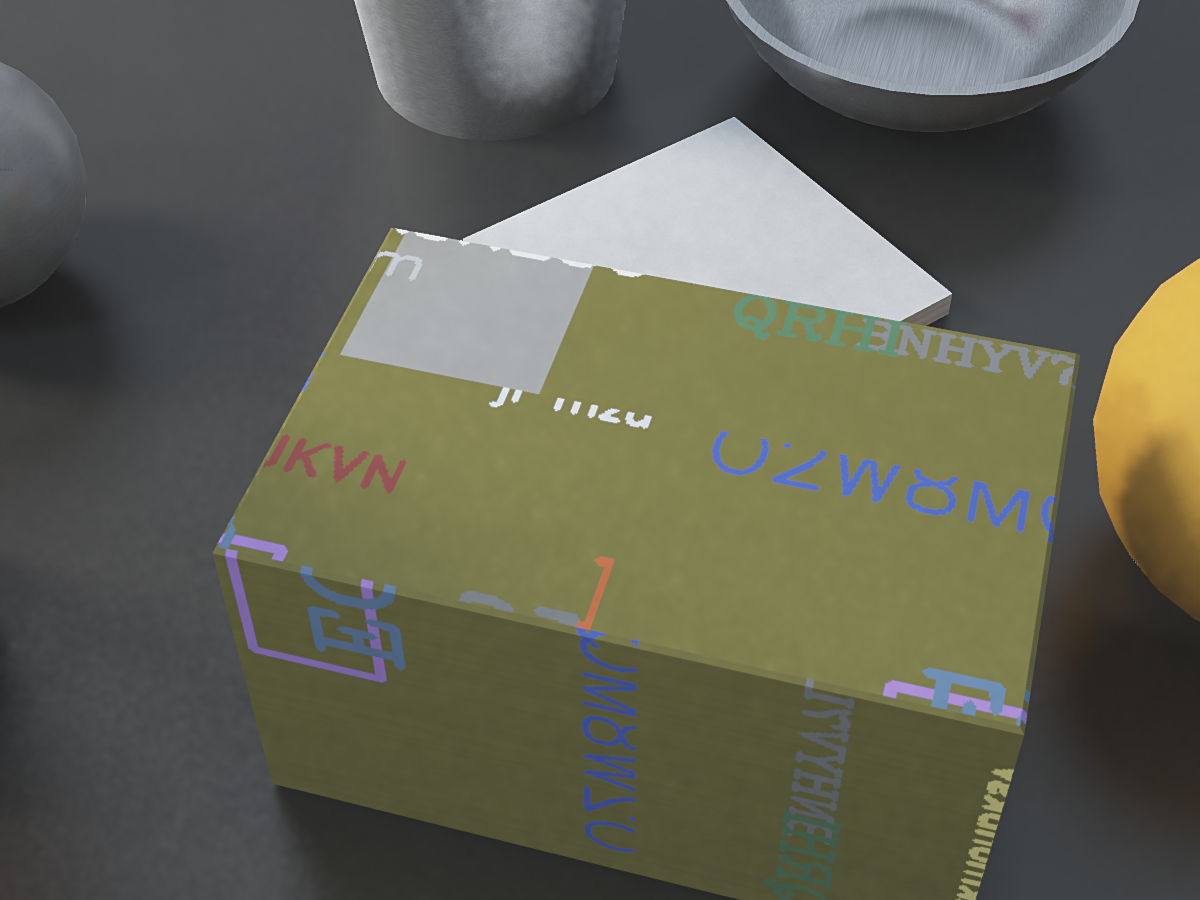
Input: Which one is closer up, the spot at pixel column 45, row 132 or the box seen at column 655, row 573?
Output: box seen at column 655, row 573
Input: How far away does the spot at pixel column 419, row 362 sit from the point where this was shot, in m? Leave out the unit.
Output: 0.299
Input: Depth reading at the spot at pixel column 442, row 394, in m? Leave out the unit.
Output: 0.294
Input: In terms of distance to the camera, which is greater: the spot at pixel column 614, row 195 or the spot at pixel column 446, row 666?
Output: spot at pixel column 614, row 195
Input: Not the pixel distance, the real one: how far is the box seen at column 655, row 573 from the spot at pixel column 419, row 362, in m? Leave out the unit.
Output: 0.059
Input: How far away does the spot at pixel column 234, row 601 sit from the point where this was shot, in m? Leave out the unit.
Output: 0.281
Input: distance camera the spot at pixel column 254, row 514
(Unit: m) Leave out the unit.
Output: 0.277
